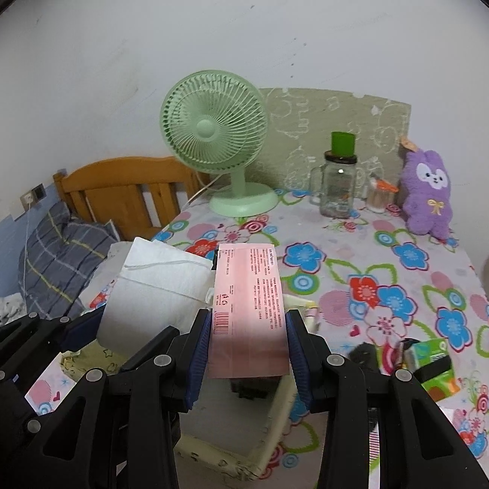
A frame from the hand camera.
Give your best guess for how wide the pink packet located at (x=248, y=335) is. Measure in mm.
37 mm
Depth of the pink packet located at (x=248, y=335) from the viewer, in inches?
4.3 in
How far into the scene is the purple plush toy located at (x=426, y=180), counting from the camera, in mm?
383 mm
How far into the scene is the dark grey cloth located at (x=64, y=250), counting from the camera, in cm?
75.7 cm
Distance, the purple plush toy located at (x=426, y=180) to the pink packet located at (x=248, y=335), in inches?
20.8 in
